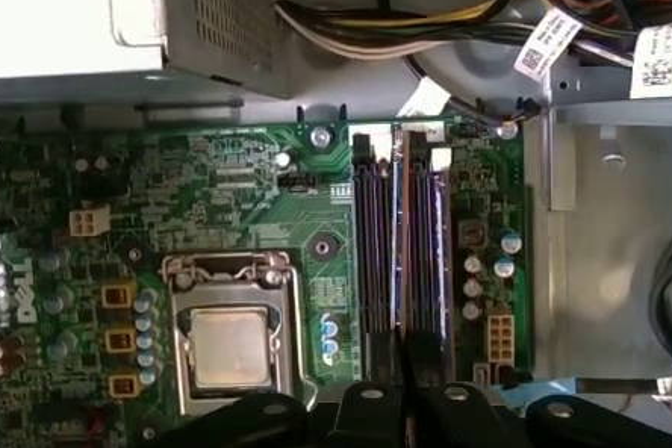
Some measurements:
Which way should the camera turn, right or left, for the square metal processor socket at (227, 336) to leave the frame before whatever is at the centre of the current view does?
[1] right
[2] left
[1]
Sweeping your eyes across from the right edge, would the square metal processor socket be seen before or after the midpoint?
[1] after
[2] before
[1]
